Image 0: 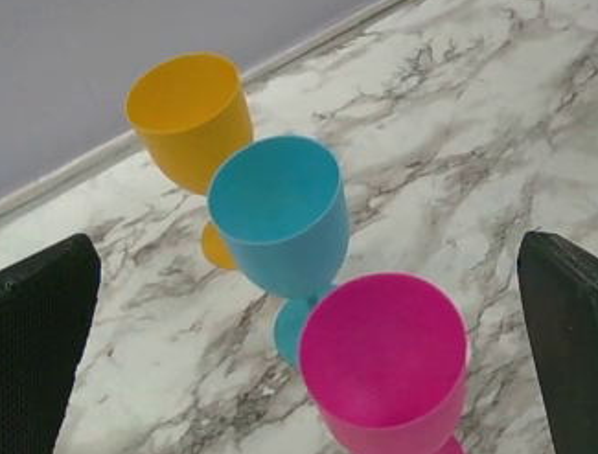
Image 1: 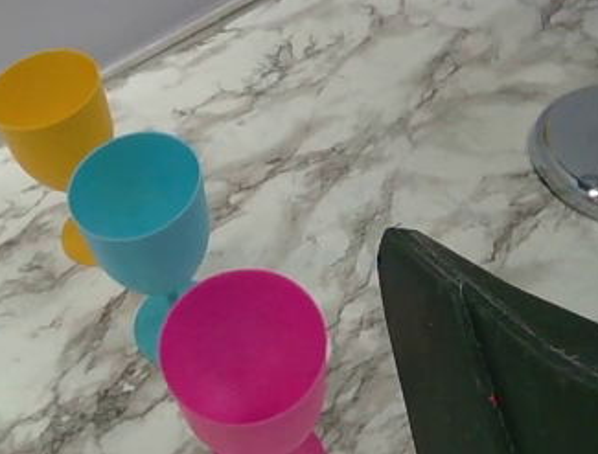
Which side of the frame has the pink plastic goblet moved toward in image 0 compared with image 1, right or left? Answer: right
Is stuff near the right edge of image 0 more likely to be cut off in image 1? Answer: no
